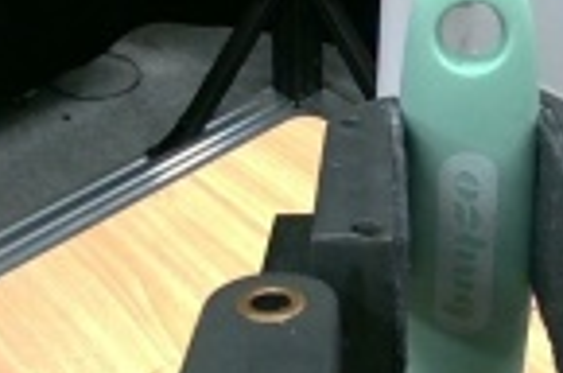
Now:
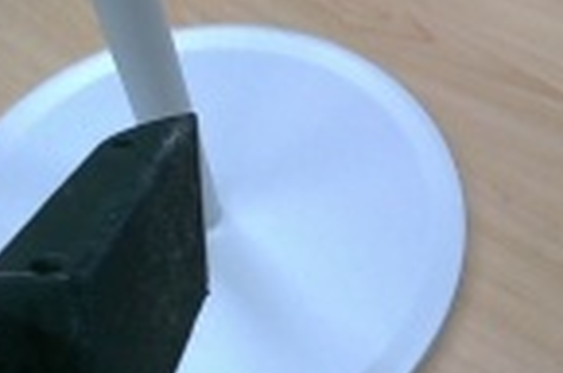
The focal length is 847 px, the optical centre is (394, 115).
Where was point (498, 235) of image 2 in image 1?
out of view
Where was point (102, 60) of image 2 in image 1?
out of view
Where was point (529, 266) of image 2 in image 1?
out of view
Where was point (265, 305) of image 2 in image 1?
out of view
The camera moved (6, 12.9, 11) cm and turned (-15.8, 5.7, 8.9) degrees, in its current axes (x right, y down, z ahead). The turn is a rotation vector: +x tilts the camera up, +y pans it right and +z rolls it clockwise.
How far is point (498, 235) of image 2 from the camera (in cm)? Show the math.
Same point in image 1: out of view, so can't triangulate
Depth ≈ 34.1 cm
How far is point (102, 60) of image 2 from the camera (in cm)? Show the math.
Same point in image 1: out of view, so can't triangulate
Depth ≈ 38.2 cm
